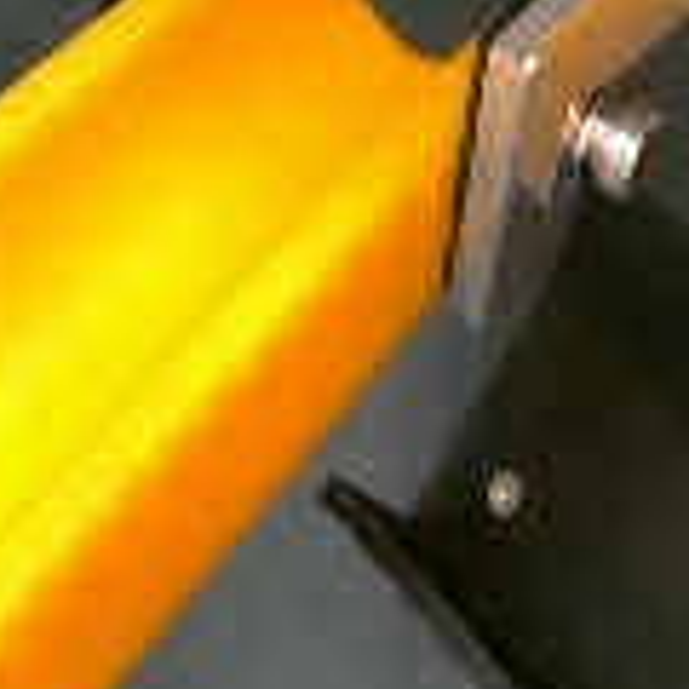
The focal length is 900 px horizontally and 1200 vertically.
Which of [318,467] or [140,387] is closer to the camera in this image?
[140,387]

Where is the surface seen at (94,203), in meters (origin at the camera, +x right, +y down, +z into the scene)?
(-0.032, -0.013, 0.114)

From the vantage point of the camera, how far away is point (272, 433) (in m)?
0.11

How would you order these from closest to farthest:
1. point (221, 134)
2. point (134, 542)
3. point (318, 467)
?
point (134, 542) → point (221, 134) → point (318, 467)

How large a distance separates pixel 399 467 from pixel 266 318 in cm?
20.3

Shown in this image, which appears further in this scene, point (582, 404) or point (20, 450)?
point (582, 404)

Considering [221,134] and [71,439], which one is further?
[221,134]

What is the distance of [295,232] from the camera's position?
110 mm

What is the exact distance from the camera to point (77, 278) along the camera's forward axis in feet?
0.36

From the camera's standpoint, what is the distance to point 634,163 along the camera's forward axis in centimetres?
10.8

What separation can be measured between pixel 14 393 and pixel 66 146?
0.03 metres

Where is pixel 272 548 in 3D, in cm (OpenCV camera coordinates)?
(-2.5, 5.3, 31.2)

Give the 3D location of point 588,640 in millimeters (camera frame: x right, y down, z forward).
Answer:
(71, 65, 266)

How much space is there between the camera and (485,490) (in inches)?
11.20

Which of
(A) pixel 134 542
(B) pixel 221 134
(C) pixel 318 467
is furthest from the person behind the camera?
(C) pixel 318 467

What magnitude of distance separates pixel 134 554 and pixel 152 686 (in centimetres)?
23.5

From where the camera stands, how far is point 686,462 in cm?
26.7

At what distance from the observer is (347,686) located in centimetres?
29.4

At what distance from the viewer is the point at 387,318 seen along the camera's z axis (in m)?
0.12

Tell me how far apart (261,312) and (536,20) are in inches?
1.66

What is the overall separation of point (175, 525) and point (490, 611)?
7.52 inches

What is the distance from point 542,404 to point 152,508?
20.5 cm

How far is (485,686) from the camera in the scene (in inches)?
8.84
